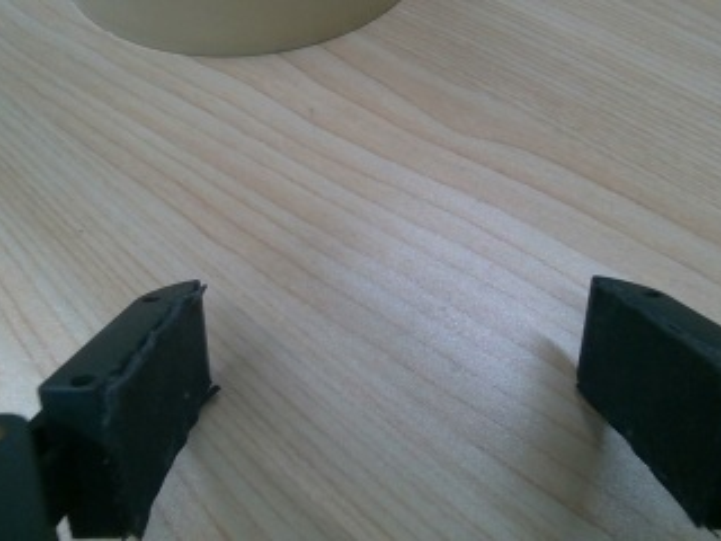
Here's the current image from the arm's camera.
Of the spot at pixel 402,332 and the spot at pixel 165,388, which has the smaller depth?
The spot at pixel 165,388 is closer.

Which of the spot at pixel 269,86 and the spot at pixel 695,375 is at the greater distance from the camera?
Farther: the spot at pixel 269,86

Can you measure the spot at pixel 269,86 to the spot at pixel 98,357?
Around 11.0 cm.

From where this photo was taken, how far away is the spot at pixel 98,357?
It's roughly 5.8 cm from the lens.

Say the depth of the spot at pixel 307,93.
About 14.5 cm.

depth of the spot at pixel 46,183
About 12.7 cm.

